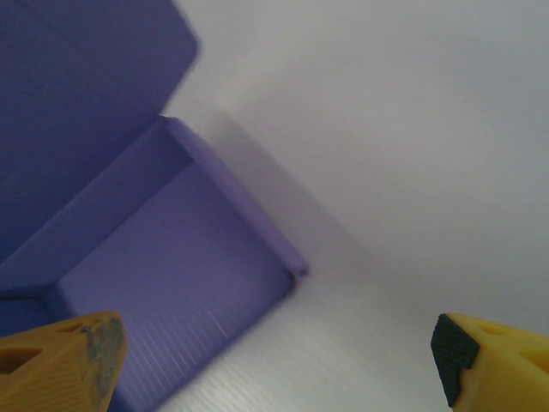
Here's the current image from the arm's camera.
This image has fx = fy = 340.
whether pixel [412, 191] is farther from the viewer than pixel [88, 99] Yes.
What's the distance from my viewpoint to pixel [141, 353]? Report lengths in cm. Pixel [141, 353] lies at roughly 19.2 centimetres from the camera.
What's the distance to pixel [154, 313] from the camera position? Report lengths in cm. Pixel [154, 313] lies at roughly 19.5 centimetres from the camera.
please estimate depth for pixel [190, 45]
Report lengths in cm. Seen from the camera, pixel [190, 45] lies at a depth of 14.6 centimetres.
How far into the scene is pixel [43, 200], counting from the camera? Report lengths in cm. The distance between the lens and pixel [43, 200] is 14.9 centimetres.
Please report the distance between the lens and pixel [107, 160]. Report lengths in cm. Looking through the camera, pixel [107, 160] is about 16.0 centimetres away.
